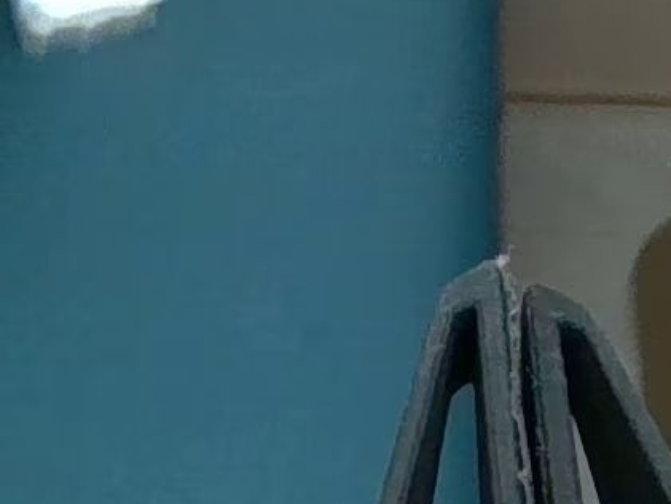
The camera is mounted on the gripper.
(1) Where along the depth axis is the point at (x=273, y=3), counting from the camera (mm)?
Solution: about 1013mm
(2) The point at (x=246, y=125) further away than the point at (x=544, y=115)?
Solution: no
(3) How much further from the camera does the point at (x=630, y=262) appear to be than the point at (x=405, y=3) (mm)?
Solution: about 396mm
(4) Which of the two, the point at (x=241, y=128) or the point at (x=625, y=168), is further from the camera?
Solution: the point at (x=625, y=168)
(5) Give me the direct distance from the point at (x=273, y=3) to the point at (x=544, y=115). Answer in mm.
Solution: about 734mm
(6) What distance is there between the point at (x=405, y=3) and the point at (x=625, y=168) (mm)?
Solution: about 659mm
